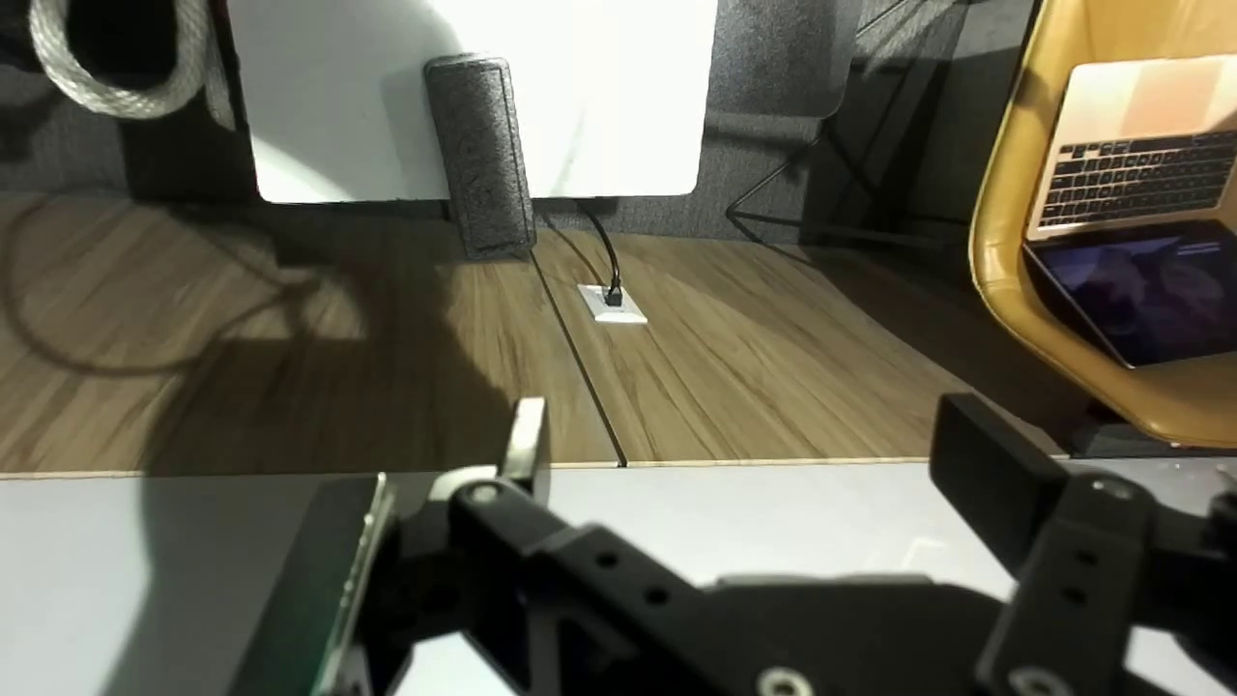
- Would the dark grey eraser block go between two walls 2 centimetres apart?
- no
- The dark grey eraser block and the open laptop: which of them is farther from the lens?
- the open laptop
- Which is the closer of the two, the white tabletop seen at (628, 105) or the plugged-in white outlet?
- the white tabletop
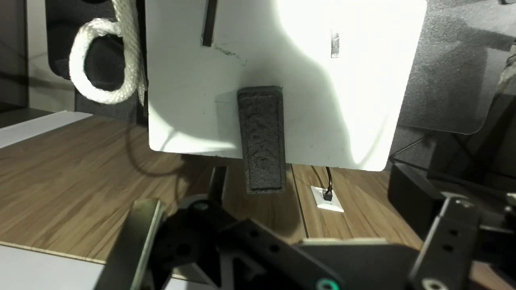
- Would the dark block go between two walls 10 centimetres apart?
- yes
